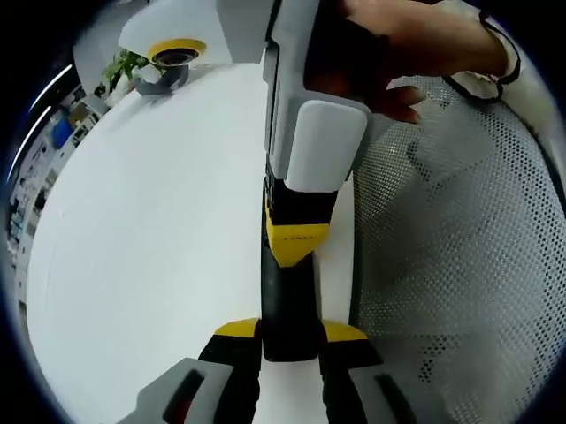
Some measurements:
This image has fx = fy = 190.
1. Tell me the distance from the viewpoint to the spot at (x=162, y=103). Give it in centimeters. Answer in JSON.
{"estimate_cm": 30.6}
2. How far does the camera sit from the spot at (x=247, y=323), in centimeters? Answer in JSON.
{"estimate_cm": 9.2}
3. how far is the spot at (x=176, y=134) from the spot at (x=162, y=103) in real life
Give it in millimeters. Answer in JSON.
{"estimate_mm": 232}
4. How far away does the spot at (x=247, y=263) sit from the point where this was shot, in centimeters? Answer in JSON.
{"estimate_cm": 14.2}
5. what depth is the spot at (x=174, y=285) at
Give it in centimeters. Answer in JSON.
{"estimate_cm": 13.2}
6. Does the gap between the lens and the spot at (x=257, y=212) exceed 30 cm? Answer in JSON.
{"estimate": false}
